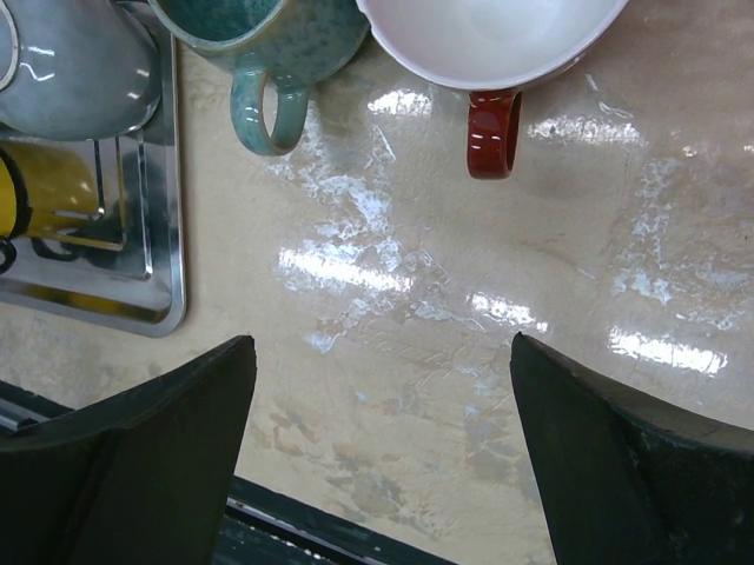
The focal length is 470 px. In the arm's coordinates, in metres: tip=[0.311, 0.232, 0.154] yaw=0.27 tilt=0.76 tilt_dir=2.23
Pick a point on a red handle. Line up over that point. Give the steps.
Red handle: at (496, 108)
Spot straight below the gripper: (465, 279)
Gap right in the image ≈ 0.025 m
Gap up in the image ≈ 0.082 m
Image right, in the arm's axes = (cos(yaw), sin(yaw)) = (cos(0.27), sin(0.27)) = (0.964, 0.267)
Image up, in the arm's axes = (-sin(yaw), cos(yaw)) = (-0.267, 0.964)
Move = gap right · image right + gap up · image up = 0.025 · (0.964, 0.267) + 0.082 · (-0.267, 0.964) = (0.002, 0.086) m
Target = tip + move = (0.311, 0.232) + (0.002, 0.086) = (0.313, 0.318) m
Distance to move = √(0.002² + 0.086²) = 0.086 m
Lined up before the move (within 0.02 m)? 0.086 ≥ 0.02, so no
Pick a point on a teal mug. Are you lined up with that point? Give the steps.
Teal mug: at (291, 44)
Spot straight below the gripper: (465, 279)
Gap right in the image ≈ -0.068 m
Gap up in the image ≈ 0.117 m
Image right, in the arm's axes = (cos(yaw), sin(yaw)) = (cos(0.27), sin(0.27)) = (0.964, 0.267)
Image up, in the arm's axes = (-sin(yaw), cos(yaw)) = (-0.267, 0.964)
Move = gap right · image right + gap up · image up = -0.068 · (0.964, 0.267) + 0.117 · (-0.267, 0.964) = (-0.097, 0.095) m
Target = tip + move = (0.311, 0.232) + (-0.097, 0.095) = (0.214, 0.327) m
Distance to move = √((-0.097)² + 0.095²) = 0.136 m
Lined up (within 0.02 m)? 0.136 ≥ 0.02, so no
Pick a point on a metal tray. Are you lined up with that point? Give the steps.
Metal tray: at (124, 283)
Spot straight below the gripper: (465, 279)
Gap right in the image ≈ -0.277 m
Gap up in the image ≈ -0.017 m
Image right, in the arm's axes = (cos(yaw), sin(yaw)) = (cos(0.27), sin(0.27)) = (0.964, 0.267)
Image up, in the arm's axes = (-sin(yaw), cos(yaw)) = (-0.267, 0.964)
Move = gap right · image right + gap up · image up = -0.277 · (0.964, 0.267) + (-0.017) · (-0.267, 0.964) = (-0.262, -0.090) m
Target = tip + move = (0.311, 0.232) + (-0.262, -0.090) = (0.049, 0.142) m
Distance to move = √((-0.262)² + (-0.090)²) = 0.277 m
Lined up (within 0.02 m)? 0.277 ≥ 0.02, so no
